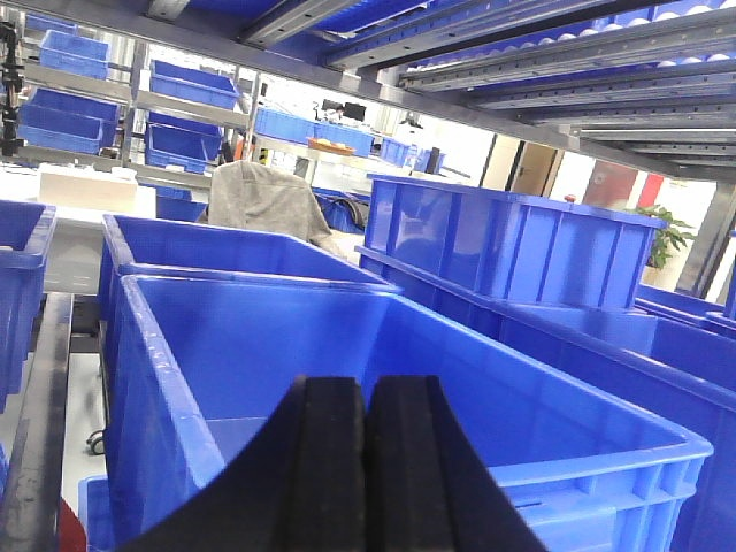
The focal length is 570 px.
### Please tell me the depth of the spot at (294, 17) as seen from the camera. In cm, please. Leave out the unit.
74.7

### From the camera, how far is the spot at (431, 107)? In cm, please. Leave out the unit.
111.0

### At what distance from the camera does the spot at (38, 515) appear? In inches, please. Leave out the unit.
15.1

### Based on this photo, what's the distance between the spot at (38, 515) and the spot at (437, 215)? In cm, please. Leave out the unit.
67.8

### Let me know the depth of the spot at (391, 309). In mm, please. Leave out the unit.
681

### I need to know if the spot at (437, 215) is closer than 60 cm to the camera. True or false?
false

